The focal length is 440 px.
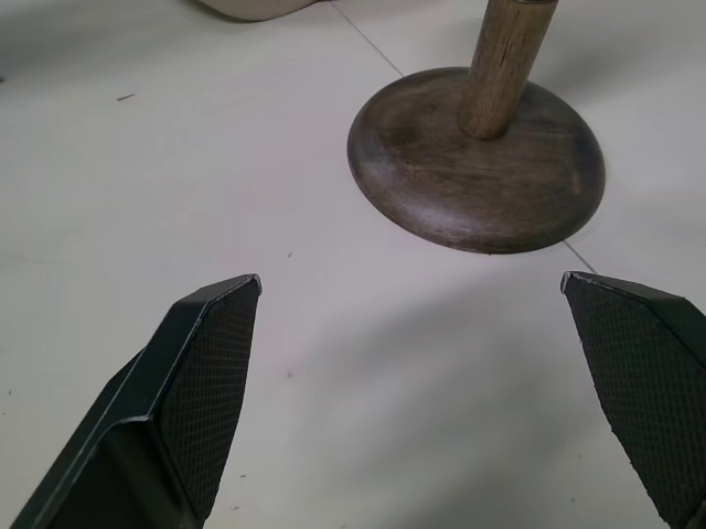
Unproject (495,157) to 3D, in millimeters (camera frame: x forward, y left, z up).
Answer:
(239, -82, 59)

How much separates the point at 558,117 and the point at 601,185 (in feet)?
0.162

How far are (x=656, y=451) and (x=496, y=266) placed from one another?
153 mm

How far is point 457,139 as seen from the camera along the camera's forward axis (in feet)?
0.809

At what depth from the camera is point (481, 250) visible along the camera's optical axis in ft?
0.733

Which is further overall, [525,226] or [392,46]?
[392,46]

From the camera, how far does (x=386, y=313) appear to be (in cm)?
20.3

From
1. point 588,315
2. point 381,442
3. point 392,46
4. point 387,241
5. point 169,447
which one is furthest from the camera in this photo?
point 392,46

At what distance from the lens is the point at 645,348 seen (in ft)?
0.245

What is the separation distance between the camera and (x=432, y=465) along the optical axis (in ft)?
0.520

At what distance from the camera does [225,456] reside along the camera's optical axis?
0.258 ft

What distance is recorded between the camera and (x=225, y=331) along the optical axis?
80 millimetres

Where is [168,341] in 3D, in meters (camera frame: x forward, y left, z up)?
(0.068, 0.028, -0.012)

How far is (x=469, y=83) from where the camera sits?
0.230 m

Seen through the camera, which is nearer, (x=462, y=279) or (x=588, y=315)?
(x=588, y=315)

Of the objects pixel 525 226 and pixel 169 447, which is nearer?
pixel 169 447

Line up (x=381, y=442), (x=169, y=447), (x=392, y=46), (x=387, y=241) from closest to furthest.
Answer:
(x=169, y=447)
(x=381, y=442)
(x=387, y=241)
(x=392, y=46)

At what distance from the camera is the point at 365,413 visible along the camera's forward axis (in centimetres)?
17.1

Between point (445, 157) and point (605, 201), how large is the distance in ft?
0.299

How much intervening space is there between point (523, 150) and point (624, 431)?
0.628 ft

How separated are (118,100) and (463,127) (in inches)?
9.02

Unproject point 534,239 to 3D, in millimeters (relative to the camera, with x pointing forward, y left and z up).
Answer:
(222, -96, 13)
